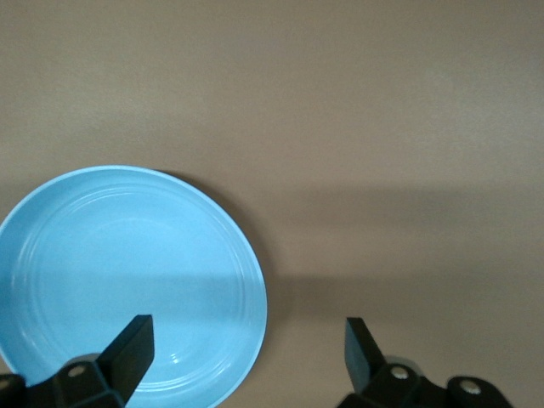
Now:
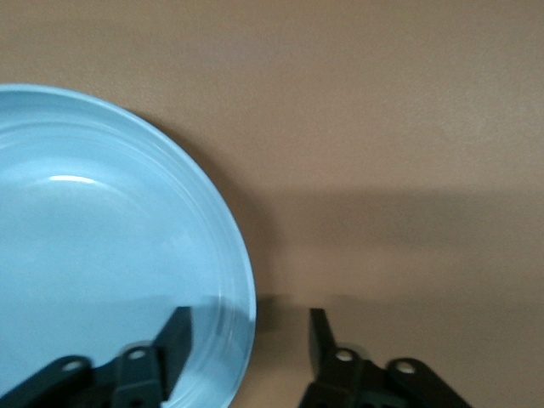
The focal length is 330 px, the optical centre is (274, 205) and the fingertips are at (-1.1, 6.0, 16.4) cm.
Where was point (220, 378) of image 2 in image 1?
[253, 328]
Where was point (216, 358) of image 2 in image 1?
[249, 315]
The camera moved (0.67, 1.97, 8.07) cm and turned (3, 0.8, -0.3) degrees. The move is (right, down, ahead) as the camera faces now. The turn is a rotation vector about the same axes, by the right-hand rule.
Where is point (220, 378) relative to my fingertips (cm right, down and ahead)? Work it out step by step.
Match in image 1: (253, 328)
Lens distortion: small
With the camera's turn undone = (253, 328) rotated by (-3, -0.8, 0.3) degrees = (247, 348)
Disparity in y = 348 - 378 = -30 px
Pixels from centre = 348 - 205 = 143 px
Depth = (focal length * move down - pixels from centre * move ahead) / disparity = (330 * 1.97 - 143 * 8.07) / (-30) = (650.1 - 1154.01) / (-30) = -503.91 / (-30) = 16.8 cm
Right of the camera = (x - centre x) * depth / focal length = (220 - 274) * 16.8 / 330 = -2.7 cm
Down from the camera = (y - centre y) * depth / focal length = (378 - 205) * 16.8 / 330 = 8.8 cm
From the fingertips = (right, down, depth) - fingertips = (-2.7, 8.8, 16.8) - (-1.1, 6.0, 16.4) = (-1.6, 2.8, 0.4) cm
Is that point where the fingertips would close? no
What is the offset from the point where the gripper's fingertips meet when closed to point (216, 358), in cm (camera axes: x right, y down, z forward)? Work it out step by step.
Match in image 1: (249, 315)
Lens distortion: small
With the camera's turn undone = (249, 315) rotated by (-3, -0.8, 0.3) degrees = (243, 335)
Disparity in x = 243 - 216 = 27 px
Pixels from centre = 243 - 274 = -31 px
Depth = (focal length * move right - pixels from centre * move ahead) / disparity = (330 * 0.67 - (-31) * 8.07) / 27 = (221.1 - (-250.17)) / 27 = 471.27 / 27 = 17.5 cm
Right of the camera = (x - centre x) * depth / focal length = (216 - 274) * 17.5 / 330 = -3.1 cm
Down from the camera = (y - centre y) * depth / focal length = (358 - 205) * 17.5 / 330 = 8.1 cm
From the fingertips = (right, down, depth) - fingertips = (-3.1, 8.1, 17.5) - (-1.1, 6.0, 16.4) = (-2.0, 2.1, 1.1) cm
Is that point where the fingertips would close? no
